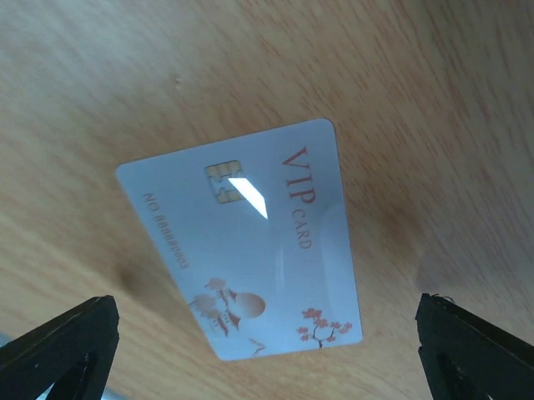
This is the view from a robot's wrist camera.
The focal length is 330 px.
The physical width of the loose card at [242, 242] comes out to 5.4 cm.
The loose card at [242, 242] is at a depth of 9.2 cm.
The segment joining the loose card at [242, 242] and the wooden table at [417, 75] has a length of 5.9 cm.
